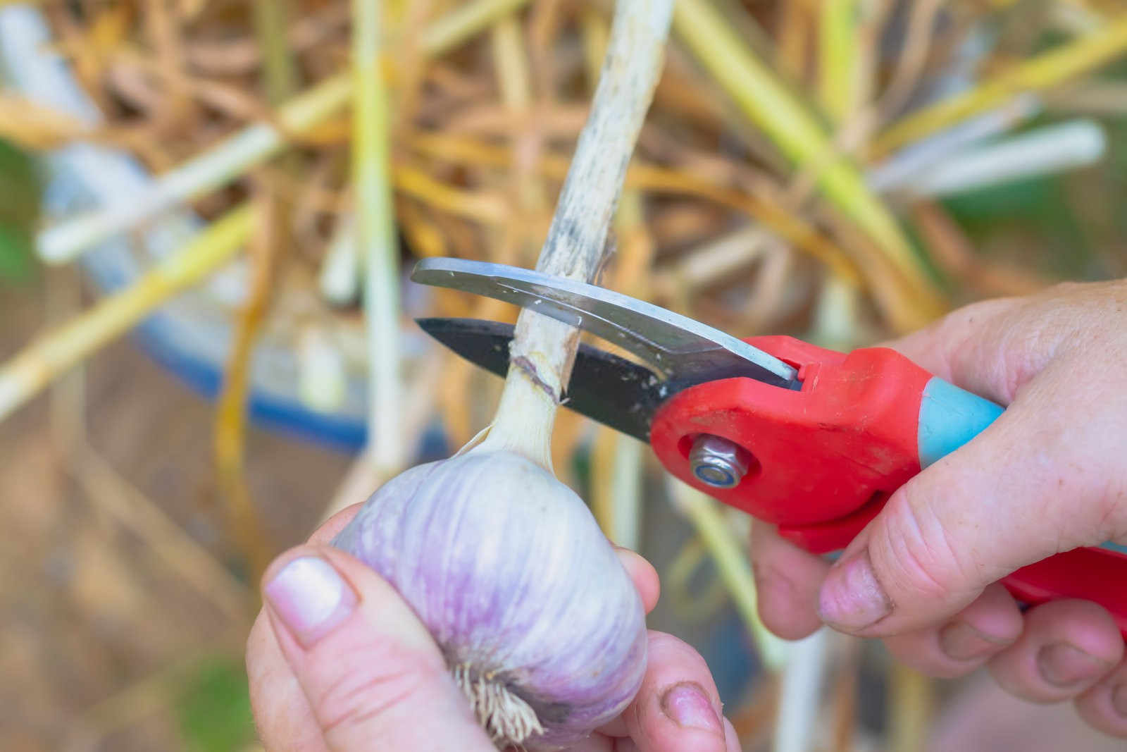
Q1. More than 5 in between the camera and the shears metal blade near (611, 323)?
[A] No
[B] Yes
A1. [B] Yes

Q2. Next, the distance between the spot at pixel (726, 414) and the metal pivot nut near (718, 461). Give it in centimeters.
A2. 1.0 cm

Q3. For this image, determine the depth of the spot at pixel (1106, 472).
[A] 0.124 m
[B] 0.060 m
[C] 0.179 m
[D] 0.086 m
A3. [C] 0.179 m

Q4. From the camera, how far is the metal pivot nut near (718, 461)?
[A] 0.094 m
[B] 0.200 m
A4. [B] 0.200 m

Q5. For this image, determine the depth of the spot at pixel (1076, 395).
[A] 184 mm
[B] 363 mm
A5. [A] 184 mm

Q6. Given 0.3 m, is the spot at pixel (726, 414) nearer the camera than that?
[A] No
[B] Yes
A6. [B] Yes

